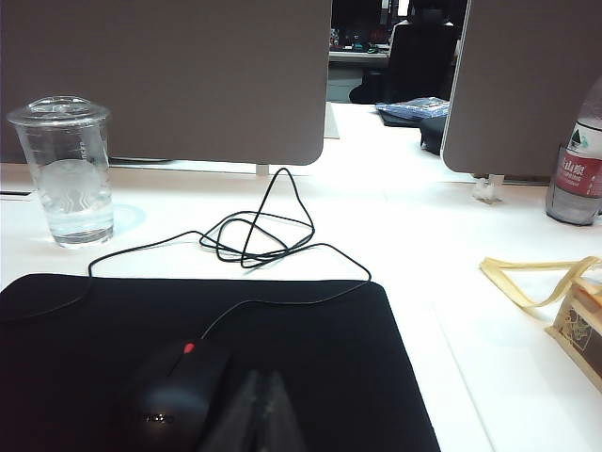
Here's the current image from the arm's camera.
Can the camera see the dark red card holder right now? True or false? False
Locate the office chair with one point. (420, 56)
